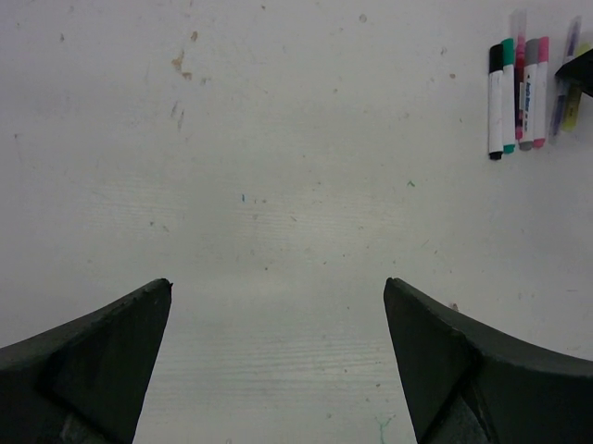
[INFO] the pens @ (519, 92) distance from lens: 0.373 m
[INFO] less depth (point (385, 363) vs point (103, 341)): point (103, 341)
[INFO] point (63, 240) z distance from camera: 0.282 m
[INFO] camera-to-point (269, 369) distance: 0.303 m
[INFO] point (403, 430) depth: 0.321 m
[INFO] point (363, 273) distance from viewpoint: 0.328 m
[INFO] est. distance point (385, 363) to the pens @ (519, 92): 0.307 m
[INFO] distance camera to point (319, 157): 0.330 m
